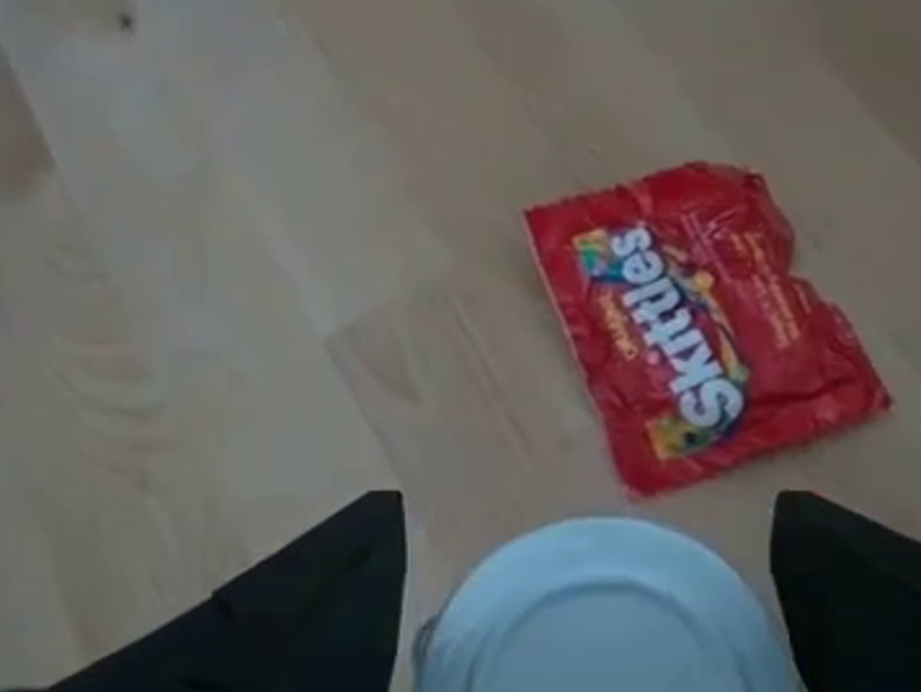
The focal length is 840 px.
From the lens, the lid at <607, 688> is about nine centimetres away.
